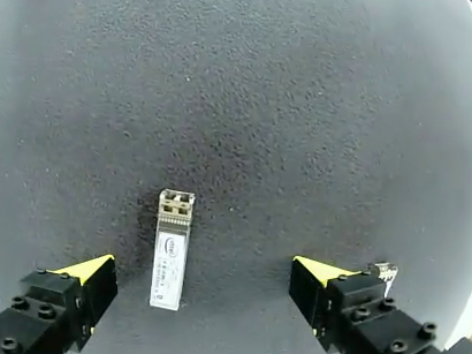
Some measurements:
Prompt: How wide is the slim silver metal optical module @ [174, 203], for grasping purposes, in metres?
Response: About 0.014 metres, judging by the image.

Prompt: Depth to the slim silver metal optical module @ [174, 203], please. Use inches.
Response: The depth is 3.8 inches.

